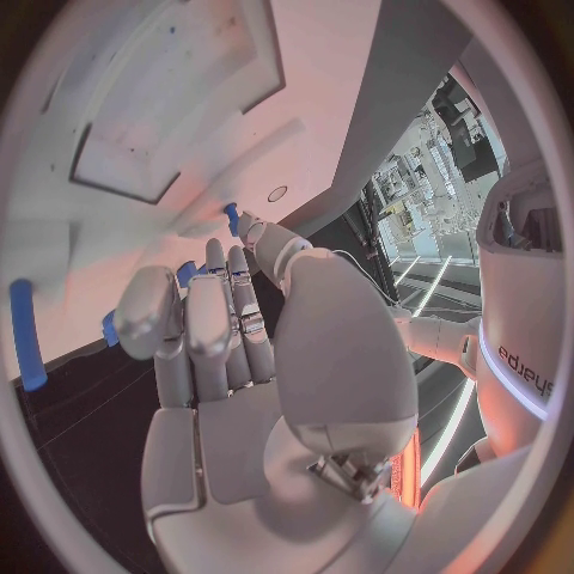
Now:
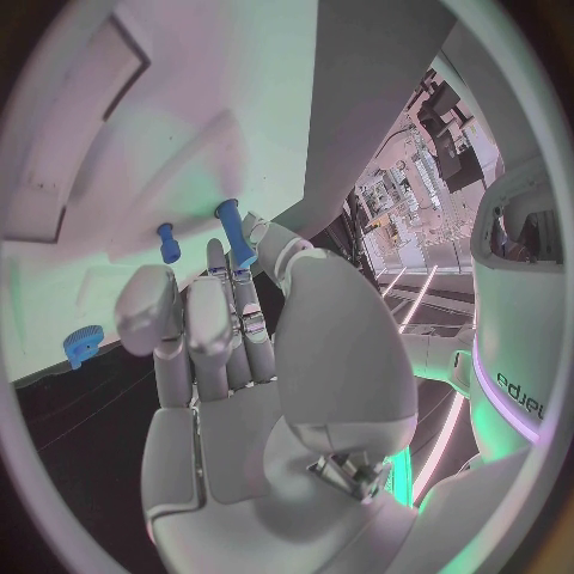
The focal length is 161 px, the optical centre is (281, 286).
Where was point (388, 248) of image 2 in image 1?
[402, 235]
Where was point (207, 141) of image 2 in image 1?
[278, 138]
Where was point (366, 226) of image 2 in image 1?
[380, 213]
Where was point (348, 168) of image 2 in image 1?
[371, 159]
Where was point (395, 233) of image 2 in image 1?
[409, 221]
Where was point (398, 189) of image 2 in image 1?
[413, 176]
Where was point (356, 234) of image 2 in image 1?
[373, 220]
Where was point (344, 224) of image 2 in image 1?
[360, 210]
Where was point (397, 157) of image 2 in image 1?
[412, 143]
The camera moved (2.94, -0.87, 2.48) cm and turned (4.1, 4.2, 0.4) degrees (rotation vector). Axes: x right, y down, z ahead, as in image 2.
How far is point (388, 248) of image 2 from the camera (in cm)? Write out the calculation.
Same point in image 1: (402, 235)
Lens distortion: too large to triangulate
Estimated depth ~ 330.4 cm
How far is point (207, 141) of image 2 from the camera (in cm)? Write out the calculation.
Same point in image 1: (278, 138)
Lens distortion: too large to triangulate
Estimated depth ~ 6.5 cm
